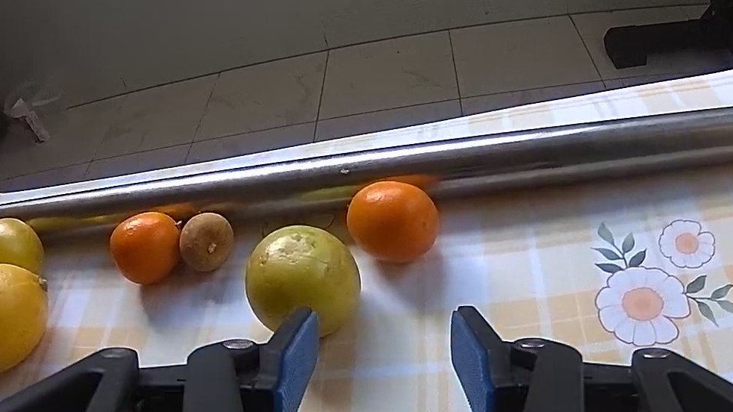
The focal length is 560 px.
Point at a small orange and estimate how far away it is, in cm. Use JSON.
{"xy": [390, 216], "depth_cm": 23.1}
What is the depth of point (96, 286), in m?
0.279
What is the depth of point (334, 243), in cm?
22.1
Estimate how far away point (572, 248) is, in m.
0.234
